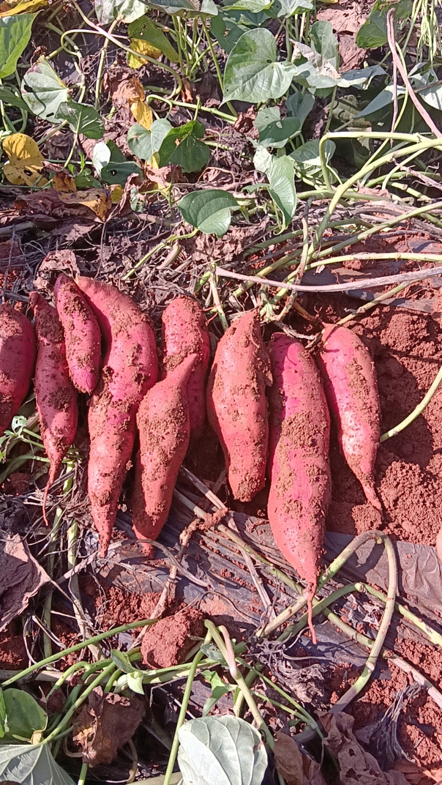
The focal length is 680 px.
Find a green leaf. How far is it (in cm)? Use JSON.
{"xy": [256, 69], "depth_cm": 64.8}
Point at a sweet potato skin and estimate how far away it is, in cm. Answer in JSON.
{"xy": [115, 397], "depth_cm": 58.2}
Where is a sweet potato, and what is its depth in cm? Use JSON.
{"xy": [298, 457], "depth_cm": 56.5}
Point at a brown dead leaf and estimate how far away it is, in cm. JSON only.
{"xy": [106, 725], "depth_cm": 51.8}
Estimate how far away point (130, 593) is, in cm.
56.4
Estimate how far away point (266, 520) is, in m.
0.577
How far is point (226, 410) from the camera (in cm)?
57.4
